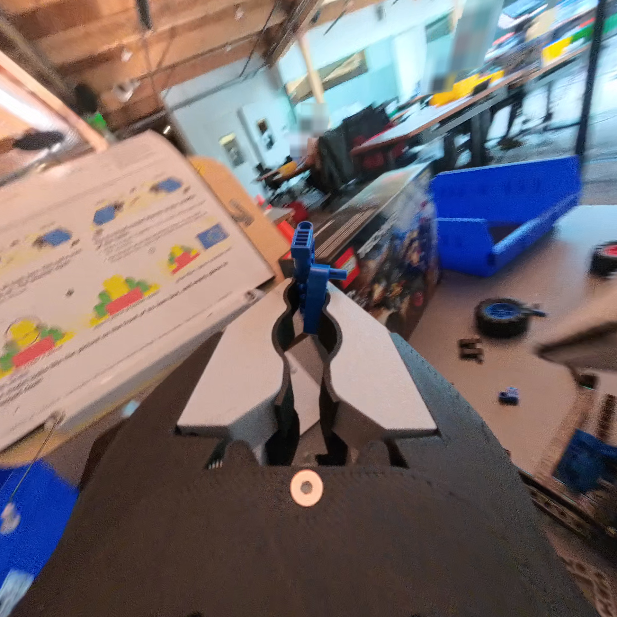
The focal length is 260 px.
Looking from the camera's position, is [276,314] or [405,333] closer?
[276,314]

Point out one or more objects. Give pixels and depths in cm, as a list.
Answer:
- blue toy-brick assembly [309, 277]: 10.9 cm
- toy set box [387, 267]: 29.9 cm

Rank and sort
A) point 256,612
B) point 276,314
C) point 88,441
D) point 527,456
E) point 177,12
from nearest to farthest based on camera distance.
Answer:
1. point 256,612
2. point 276,314
3. point 527,456
4. point 88,441
5. point 177,12

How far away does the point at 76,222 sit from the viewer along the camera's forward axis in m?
0.293

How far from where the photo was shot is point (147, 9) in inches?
127.27

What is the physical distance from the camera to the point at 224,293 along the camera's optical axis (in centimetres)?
27.2

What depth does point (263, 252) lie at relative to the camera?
11.93 inches

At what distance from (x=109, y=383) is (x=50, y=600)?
0.757 feet

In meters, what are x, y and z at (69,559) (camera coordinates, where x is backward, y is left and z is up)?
(-0.044, 0.041, -0.043)

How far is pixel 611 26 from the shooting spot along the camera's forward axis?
237.7 centimetres

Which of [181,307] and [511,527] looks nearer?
[511,527]

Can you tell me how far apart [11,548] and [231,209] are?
1.461 ft

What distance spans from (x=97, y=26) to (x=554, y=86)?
582.3cm

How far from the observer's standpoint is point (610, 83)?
9.923 feet

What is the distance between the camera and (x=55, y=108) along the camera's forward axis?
3639 mm

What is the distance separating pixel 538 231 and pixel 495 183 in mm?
161

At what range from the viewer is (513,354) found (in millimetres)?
293

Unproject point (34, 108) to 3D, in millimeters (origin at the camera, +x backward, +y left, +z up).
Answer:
(-3361, 3557, 2598)
